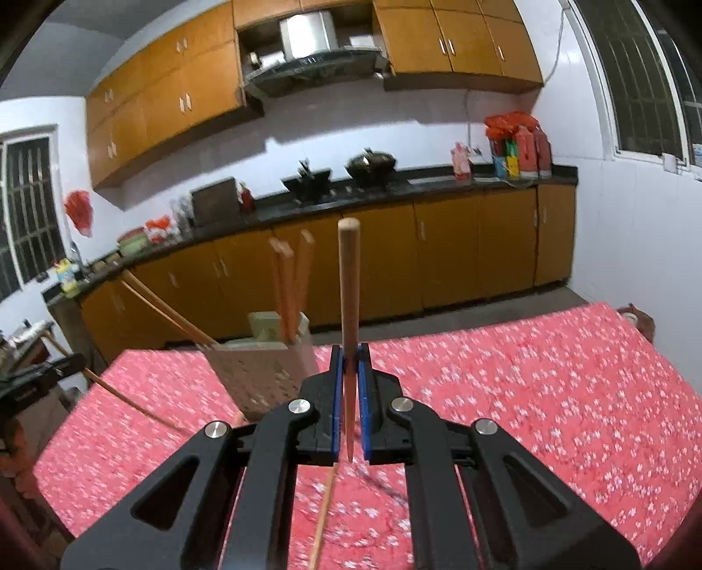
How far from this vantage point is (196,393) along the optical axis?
40.1 cm

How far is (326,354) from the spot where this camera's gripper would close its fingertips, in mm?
352

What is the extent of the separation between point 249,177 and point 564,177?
2233mm

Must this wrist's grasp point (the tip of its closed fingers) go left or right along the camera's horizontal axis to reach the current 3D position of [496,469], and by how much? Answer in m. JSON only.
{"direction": "right", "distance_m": 0.033}

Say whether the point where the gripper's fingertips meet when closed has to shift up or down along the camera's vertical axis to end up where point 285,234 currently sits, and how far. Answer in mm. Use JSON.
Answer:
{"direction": "up", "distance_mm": 308}

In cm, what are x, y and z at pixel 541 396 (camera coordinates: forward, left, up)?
(28.0, -26.3, -15.3)

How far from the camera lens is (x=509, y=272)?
4.893 feet

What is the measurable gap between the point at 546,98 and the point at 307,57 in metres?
1.63

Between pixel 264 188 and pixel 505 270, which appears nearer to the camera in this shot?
pixel 505 270

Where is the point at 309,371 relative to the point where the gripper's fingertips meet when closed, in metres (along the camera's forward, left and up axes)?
(0.170, 0.048, -0.064)

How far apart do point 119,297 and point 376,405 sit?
1.99 m

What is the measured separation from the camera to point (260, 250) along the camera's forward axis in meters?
1.45

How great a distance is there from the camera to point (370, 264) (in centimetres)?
148.6

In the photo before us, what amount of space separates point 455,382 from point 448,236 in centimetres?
120.0

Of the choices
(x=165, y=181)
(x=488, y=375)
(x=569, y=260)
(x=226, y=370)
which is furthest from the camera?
(x=165, y=181)

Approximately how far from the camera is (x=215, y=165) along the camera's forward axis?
5.827ft

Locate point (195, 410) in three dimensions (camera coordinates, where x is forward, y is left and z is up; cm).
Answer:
(36.5, 26.1, -21.1)

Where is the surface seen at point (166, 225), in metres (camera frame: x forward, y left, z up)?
(1.867, 1.555, 0.500)

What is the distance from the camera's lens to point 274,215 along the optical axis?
1.44m

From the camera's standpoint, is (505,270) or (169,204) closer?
(505,270)

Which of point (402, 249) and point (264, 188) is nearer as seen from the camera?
point (402, 249)

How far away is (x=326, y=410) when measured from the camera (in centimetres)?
7.5

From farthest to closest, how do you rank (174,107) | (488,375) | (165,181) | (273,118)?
(165,181)
(273,118)
(174,107)
(488,375)

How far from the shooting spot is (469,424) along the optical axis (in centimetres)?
28.0

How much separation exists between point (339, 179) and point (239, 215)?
760 mm

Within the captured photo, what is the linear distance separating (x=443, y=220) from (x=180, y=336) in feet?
6.44

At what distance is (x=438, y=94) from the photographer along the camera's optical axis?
5.082 ft
